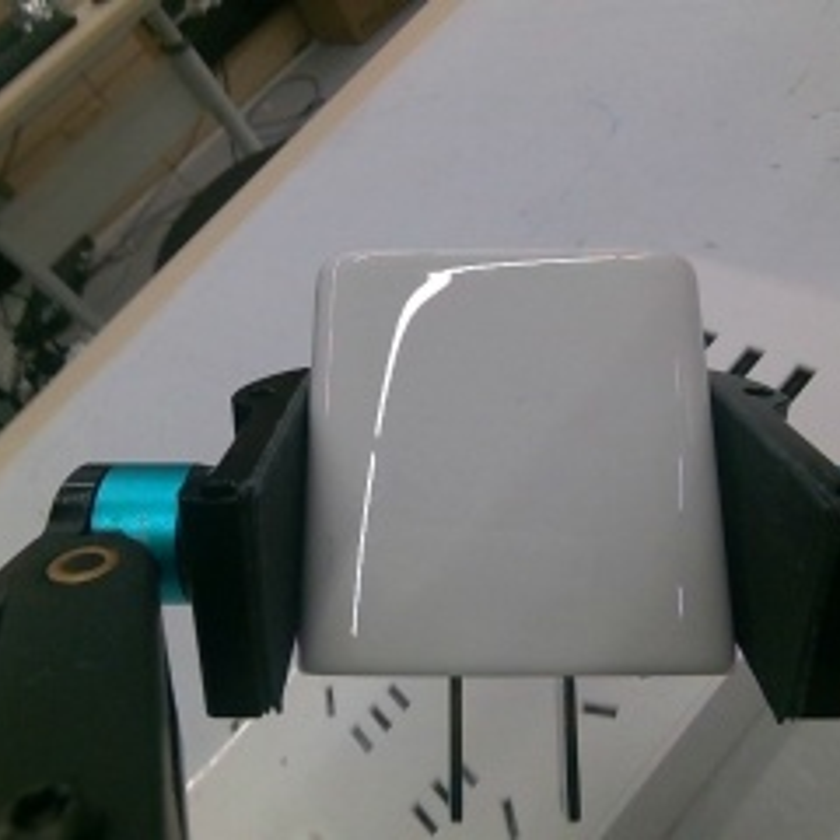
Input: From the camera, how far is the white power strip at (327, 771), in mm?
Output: roughly 178 millimeters
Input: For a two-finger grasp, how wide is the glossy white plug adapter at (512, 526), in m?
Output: roughly 0.041 meters
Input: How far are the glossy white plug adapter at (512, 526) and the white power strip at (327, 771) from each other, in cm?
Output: roughly 13.1 centimeters
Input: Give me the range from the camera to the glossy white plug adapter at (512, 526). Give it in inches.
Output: roughly 2.9 inches
